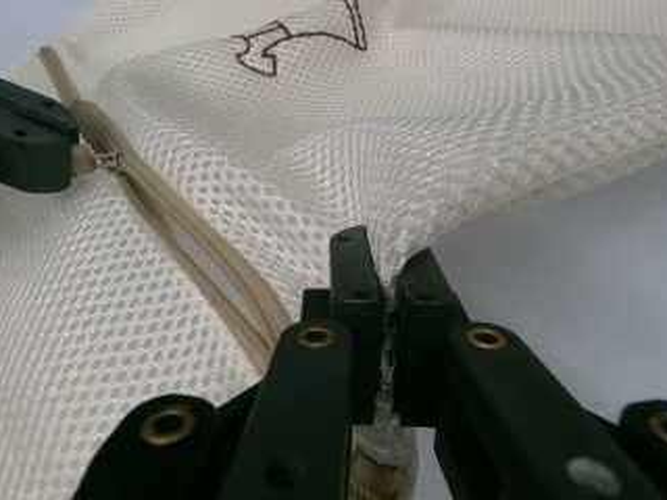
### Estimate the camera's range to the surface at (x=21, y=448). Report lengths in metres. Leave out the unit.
0.103

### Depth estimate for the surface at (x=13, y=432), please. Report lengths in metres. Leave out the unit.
0.108

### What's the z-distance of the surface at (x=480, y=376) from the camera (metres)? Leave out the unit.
0.063

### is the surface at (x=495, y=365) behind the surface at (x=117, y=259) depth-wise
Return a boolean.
False

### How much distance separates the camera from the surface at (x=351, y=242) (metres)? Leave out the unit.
0.100

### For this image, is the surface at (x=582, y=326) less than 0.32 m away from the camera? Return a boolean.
True

